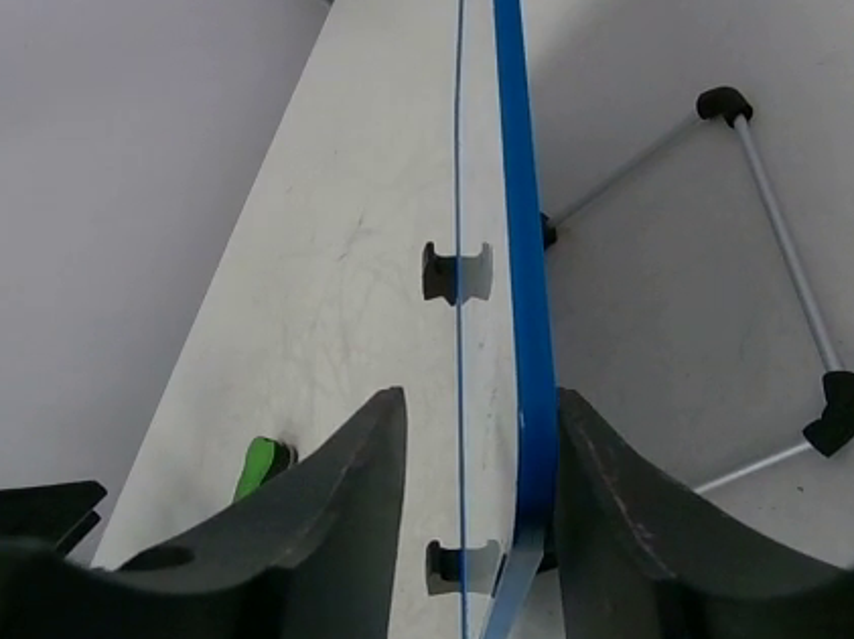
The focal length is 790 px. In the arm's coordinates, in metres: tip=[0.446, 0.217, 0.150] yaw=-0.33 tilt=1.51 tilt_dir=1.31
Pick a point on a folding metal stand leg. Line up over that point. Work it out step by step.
Folding metal stand leg: pixel (828, 435)
Where the gripper would land: (831, 558)
Offset right in the picture ≈ 0.011 m
Offset up in the picture ≈ 0.031 m
Picture right, in the arm's axes = (cos(yaw), sin(yaw)) = (cos(-0.33), sin(-0.33)) = (0.946, -0.324)
Picture up, in the arm's axes = (-sin(yaw), cos(yaw)) = (0.324, 0.946)
Move = offset right · picture right + offset up · picture up = 0.011 · (0.946, -0.324) + 0.031 · (0.324, 0.946) = (0.020, 0.026) m
New position = tip + move = (0.446, 0.217) + (0.020, 0.026) = (0.466, 0.243) m
Length of the move = √(0.020² + 0.026²) = 0.033 m
Lined up to begin with (within 0.02 m)? 0.033 ≥ 0.02, so no
